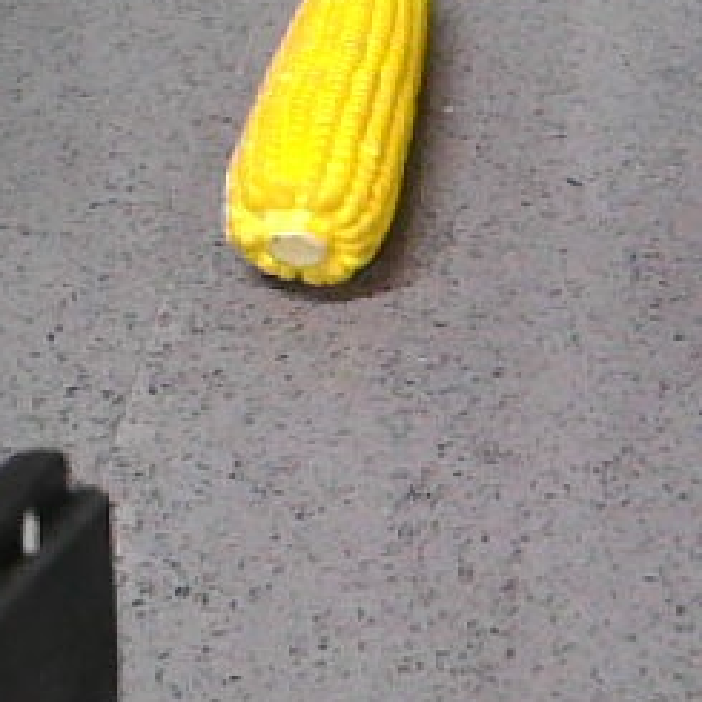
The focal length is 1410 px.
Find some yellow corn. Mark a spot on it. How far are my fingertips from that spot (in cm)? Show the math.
Where the fingertips would meet: pixel (503, 539), depth ≈ 11.7 cm
Yellow corn: pixel (319, 156), depth ≈ 40.4 cm
Forward = object depth - fingertip depth = 40.4 - 11.7 = 28.7 cm
Right of the fingertips ≈ -4.5 cm
Down from the fingertips ≈ -3.1 cm
Total distance = sqrt(forward^2 + right^2 + down^2) = sqrt(28.7^2 + (-4.5)^2 + (-3.1)^2) = 29.2 cm
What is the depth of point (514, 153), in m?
0.478
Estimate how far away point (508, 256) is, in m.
0.439
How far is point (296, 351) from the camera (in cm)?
40.7
